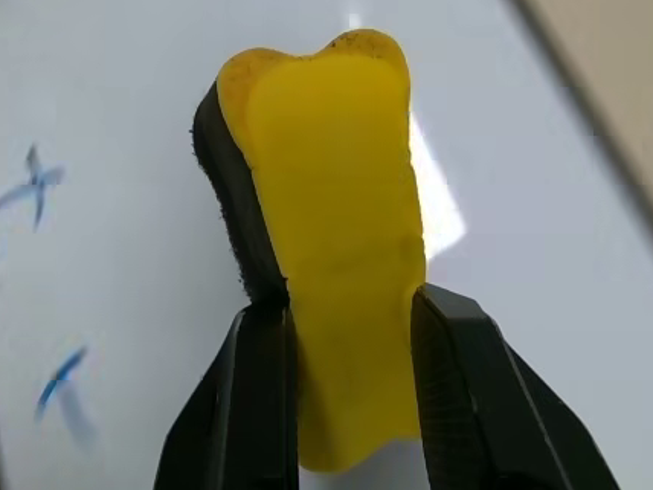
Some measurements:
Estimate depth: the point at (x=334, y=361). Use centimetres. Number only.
9.7
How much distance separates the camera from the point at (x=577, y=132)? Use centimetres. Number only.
19.2
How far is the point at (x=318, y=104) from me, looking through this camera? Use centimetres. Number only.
9.6
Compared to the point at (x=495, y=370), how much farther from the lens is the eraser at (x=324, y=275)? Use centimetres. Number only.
2.2
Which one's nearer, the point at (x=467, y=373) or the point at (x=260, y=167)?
point at (x=467, y=373)
